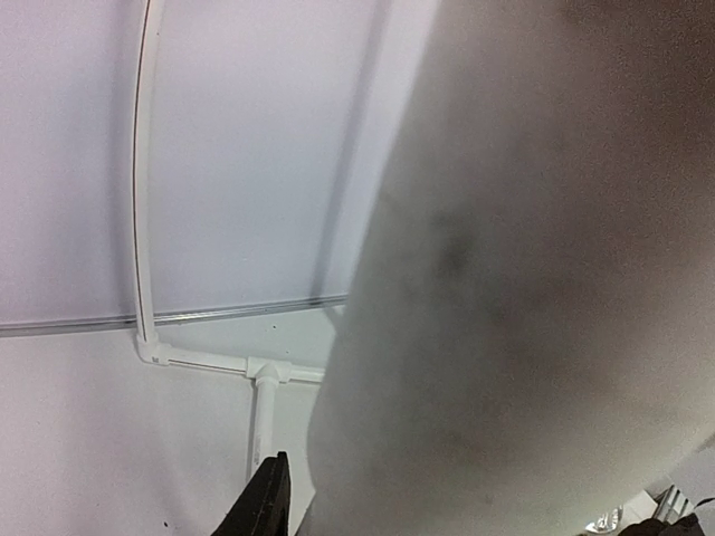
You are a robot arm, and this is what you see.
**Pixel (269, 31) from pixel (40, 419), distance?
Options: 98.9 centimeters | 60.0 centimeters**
60.0 centimeters

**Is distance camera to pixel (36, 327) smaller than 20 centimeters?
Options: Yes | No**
No

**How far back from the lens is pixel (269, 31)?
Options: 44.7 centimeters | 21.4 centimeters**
44.7 centimeters

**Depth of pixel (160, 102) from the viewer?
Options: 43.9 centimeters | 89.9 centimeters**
43.9 centimeters

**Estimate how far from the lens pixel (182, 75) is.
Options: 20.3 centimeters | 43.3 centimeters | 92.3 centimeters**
43.3 centimeters

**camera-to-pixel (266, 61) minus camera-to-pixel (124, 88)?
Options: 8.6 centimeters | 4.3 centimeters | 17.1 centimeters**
8.6 centimeters

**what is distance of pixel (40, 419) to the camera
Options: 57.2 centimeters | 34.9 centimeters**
34.9 centimeters

